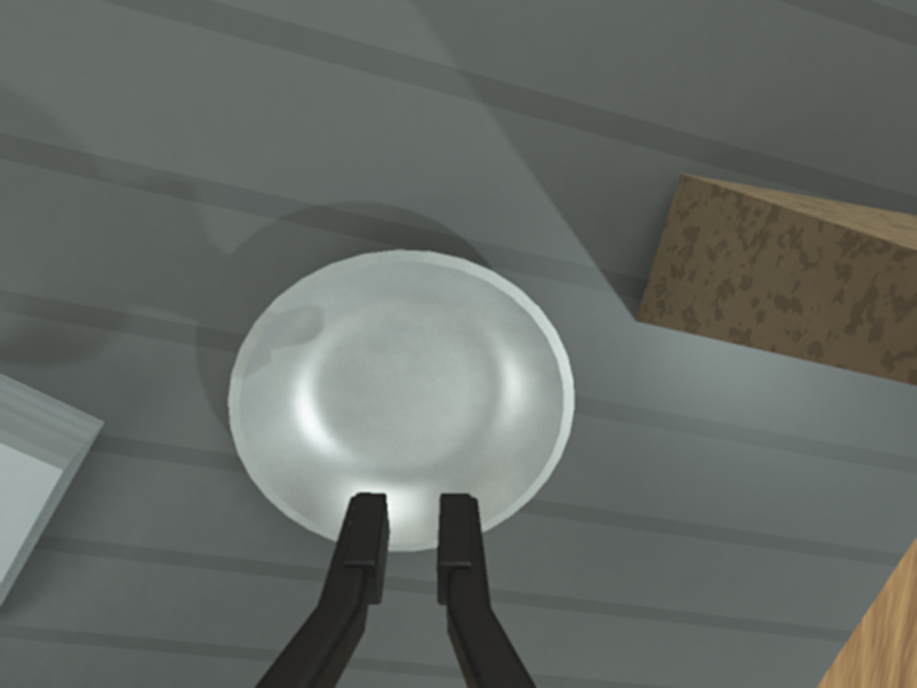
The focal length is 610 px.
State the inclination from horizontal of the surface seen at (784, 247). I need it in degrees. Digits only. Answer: 90
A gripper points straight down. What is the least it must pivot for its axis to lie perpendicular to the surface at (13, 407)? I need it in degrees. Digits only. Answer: 90
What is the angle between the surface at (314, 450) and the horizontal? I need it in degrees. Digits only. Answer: 34
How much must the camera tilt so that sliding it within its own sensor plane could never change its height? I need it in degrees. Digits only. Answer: 24
